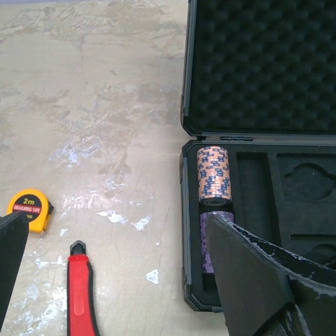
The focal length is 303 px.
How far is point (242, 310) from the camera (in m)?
0.101
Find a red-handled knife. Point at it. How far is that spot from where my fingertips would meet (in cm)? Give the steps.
Where the fingertips would meet: at (116, 219), depth ≈ 14.8 cm
Red-handled knife: at (80, 294), depth ≈ 36.4 cm
Forward = object depth - fingertip depth = 36.4 - 14.8 = 21.6 cm
Right of the fingertips ≈ -5.4 cm
Down from the fingertips ≈ 12.7 cm
Straight-line distance = sqrt(forward^2 + right^2 + down^2) = sqrt(21.6^2 + (-5.4)^2 + 12.7^2) = 25.6 cm
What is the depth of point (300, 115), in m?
0.405
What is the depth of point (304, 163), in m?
0.400
